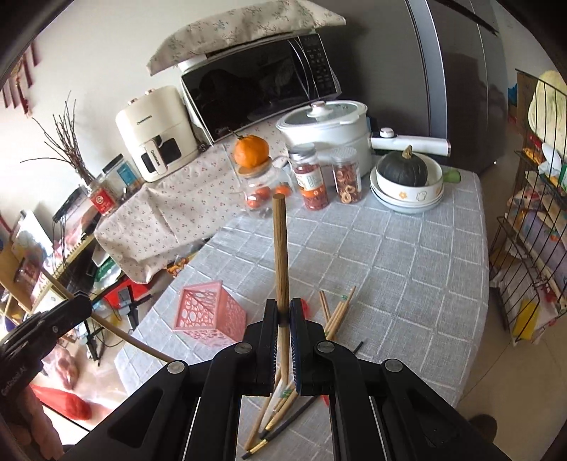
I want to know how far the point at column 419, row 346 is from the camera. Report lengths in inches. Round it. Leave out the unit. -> 9
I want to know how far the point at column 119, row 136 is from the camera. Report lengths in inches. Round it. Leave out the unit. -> 25
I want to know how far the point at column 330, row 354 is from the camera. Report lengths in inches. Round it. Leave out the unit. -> 3
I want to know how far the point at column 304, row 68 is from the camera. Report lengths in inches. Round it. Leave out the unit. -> 20
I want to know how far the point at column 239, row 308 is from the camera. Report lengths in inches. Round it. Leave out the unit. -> 14
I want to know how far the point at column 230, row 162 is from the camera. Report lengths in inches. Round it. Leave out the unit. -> 26
